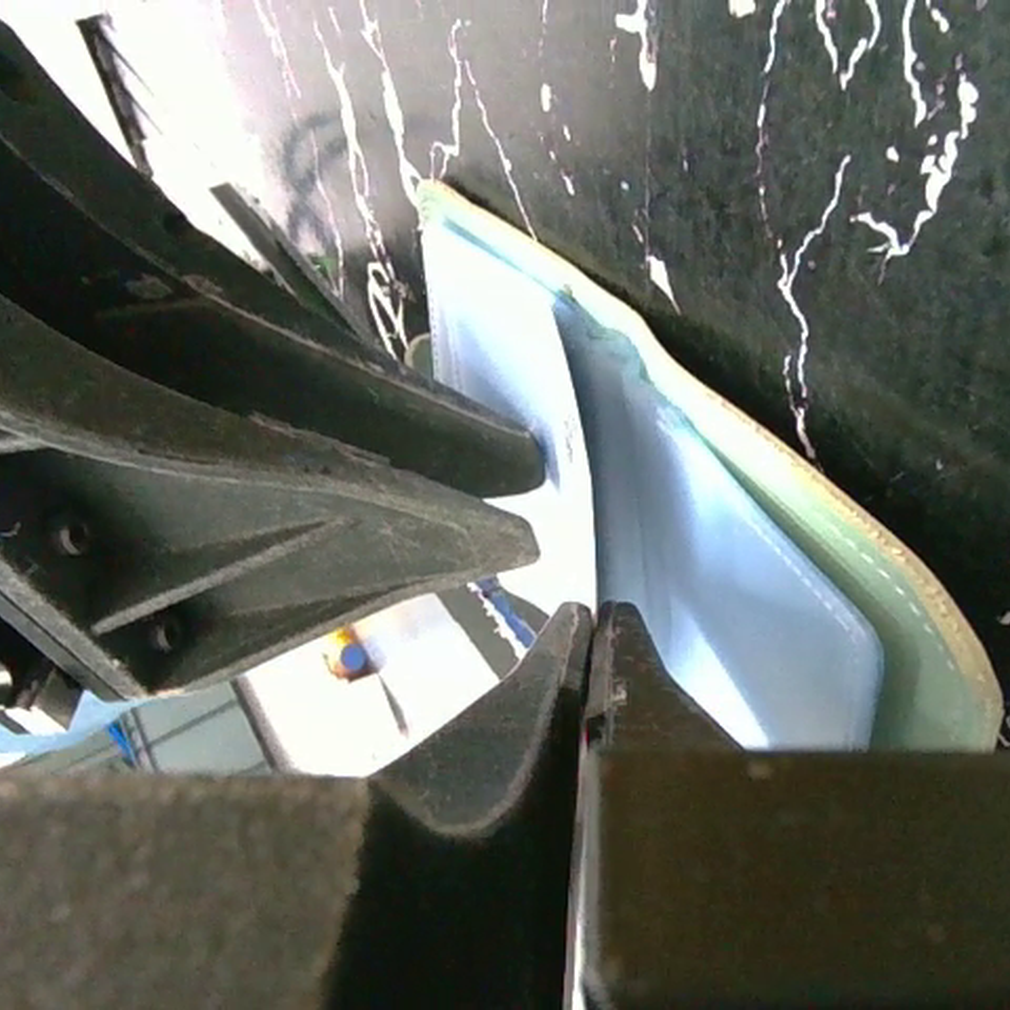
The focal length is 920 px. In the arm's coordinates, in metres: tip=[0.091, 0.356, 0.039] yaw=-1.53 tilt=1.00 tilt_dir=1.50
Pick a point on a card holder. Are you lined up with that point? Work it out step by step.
Card holder: at (739, 588)
Spot straight below the gripper: (677, 579)
Offset right in the picture ~ 0.017 m
Offset up in the picture ~ 0.013 m
Picture right, in the arm's axes = (cos(yaw), sin(yaw)) = (cos(-1.53), sin(-1.53)) = (0.041, -0.999)
Picture up, in the arm's axes = (-sin(yaw), cos(yaw)) = (0.999, 0.041)
Move = offset right * picture right + offset up * picture up = 0.017 * (0.041, -0.999) + 0.013 * (0.999, 0.041) = (0.014, -0.016) m
Target = tip + move = (0.091, 0.356) + (0.014, -0.016) = (0.105, 0.340) m
Length of the move = sqrt(0.014**2 + (-0.016)**2) = 0.021 m
Lined up (within 0.02 m)? 0.021 >= 0.02, so no
